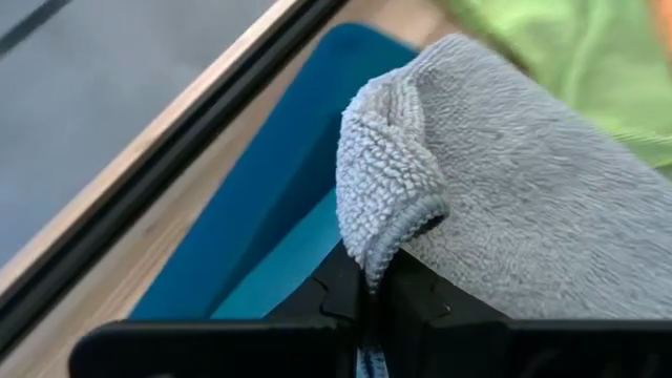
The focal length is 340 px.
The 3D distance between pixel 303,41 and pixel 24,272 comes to 22.4cm.
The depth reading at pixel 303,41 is 24.7cm.
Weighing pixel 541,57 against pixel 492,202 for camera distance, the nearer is pixel 492,202.
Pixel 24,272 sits 18.9cm from the camera.
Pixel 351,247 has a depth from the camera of 9.1cm.
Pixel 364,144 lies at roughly 9.8cm from the camera.
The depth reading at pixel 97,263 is 20.3cm.
